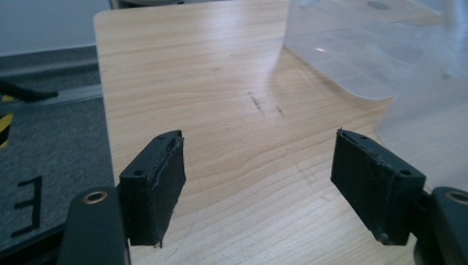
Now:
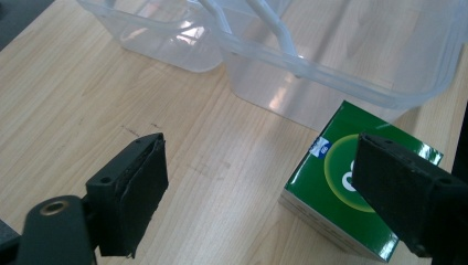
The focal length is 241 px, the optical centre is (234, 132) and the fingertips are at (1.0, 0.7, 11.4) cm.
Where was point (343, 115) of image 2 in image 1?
out of view
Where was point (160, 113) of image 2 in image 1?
[291, 105]
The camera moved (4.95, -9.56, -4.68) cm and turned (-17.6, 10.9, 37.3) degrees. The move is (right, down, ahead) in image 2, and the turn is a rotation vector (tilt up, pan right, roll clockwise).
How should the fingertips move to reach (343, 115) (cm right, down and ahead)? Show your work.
Match in image 1: out of view, so can't triangulate
Depth by eye ≈ 18.1 cm
Right of the camera = (x - centre x) · depth / focal length = (343 - 234) · 18.1 / 241 = 8.2 cm
Down from the camera = (y - centre y) · depth / focal length = (115 - 132) · 18.1 / 241 = -1.3 cm
From the fingertips = (right, down, depth) - fingertips = (8.2, -1.3, 18.1) - (1.0, 0.7, 11.4) = (7.2, -2.0, 6.7) cm
Would the fingertips close on that exact spot? no
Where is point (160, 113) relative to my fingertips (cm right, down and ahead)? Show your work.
Match in image 1: (291, 105)
Lens distortion: small
Without the rotation = (291, 105) rotated by (17.6, -10.9, -37.3) degrees = (195, 13)
Disparity in y = 13 - 113 = -100 px
Pixels from centre = 13 - 132 = -119 px
Depth = (focal length · move down - pixels from centre · move ahead) / disparity = (241 · (-9.56) - (-119) · (-4.68)) / (-100) = (-2303.96 - 556.92) / (-100) = -2860.88 / (-100) = 28.6 cm
Right of the camera = (x - centre x) · depth / focal length = (160 - 234) · 28.6 / 241 = -8.8 cm
Down from the camera = (y - centre y) · depth / focal length = (113 - 132) · 28.6 / 241 = -2.3 cm
From the fingertips = (right, down, depth) - fingertips = (-8.8, -2.3, 28.6) - (1.0, 0.7, 11.4) = (-9.8, -3.0, 17.2) cm
Would the fingertips close on that exact spot? no
